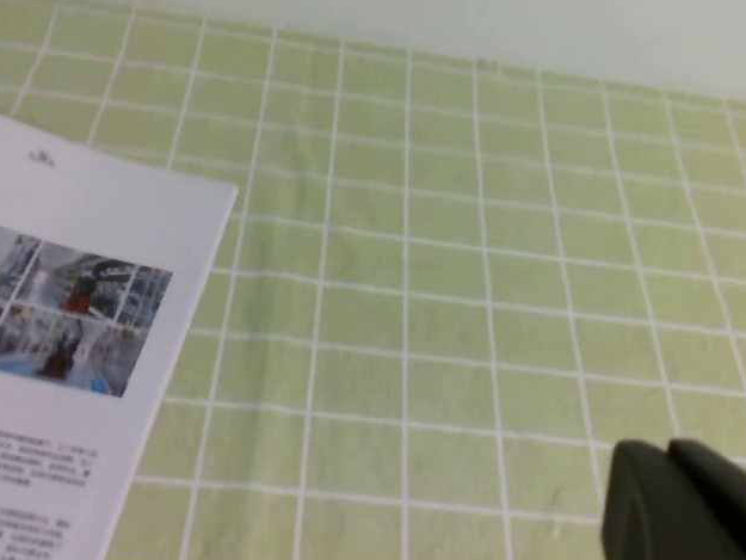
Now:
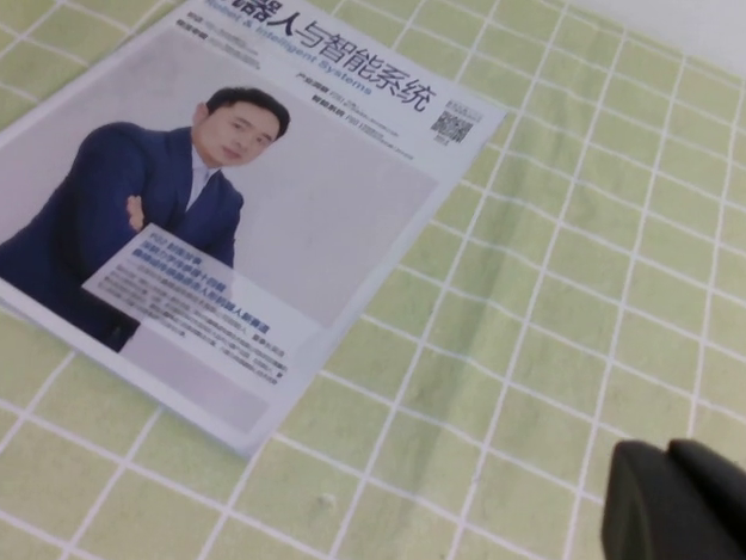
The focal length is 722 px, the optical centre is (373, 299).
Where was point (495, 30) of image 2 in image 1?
[205, 81]
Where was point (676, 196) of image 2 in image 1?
[433, 212]
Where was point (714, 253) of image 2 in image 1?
[484, 262]
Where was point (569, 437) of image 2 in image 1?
[382, 530]
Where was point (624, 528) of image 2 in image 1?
on the gripper
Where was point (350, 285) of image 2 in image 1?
[96, 445]
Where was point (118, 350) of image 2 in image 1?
out of view
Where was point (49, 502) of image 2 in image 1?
out of view
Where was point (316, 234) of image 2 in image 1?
[42, 395]
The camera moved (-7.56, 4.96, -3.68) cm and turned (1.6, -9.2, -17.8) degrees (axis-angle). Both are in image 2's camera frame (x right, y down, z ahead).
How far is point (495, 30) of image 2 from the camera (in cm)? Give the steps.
Match in image 1: (205, 81)
Lens distortion: small
With the camera's turn undone = (205, 81) rotated by (-1.6, 9.2, 17.8) degrees = (392, 84)
Parallax in x = 392 - 495 = -103 px
Pixels from centre = 392 - 373 = 19 px
Depth = (focal length * move right - pixels from centre * move ahead) / parallax = (722 * (-7.56) - 19 * (-3.68)) / (-103) = (-5458.32 - (-69.92)) / (-103) = -5388.4 / (-103) = 52.3 cm
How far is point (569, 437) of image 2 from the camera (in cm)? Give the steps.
Match in image 1: (382, 530)
Lens distortion: small
With the camera's turn undone = (382, 530) rotated by (-1.6, 9.2, 17.8) degrees = (422, 563)
Parallax in x = 422 - 569 = -147 px
Pixels from centre = 422 - 373 = 49 px
Depth = (focal length * move right - pixels from centre * move ahead) / parallax = (722 * (-7.56) - 49 * (-3.68)) / (-147) = (-5458.32 - (-180.32)) / (-147) = -5278 / (-147) = 35.9 cm
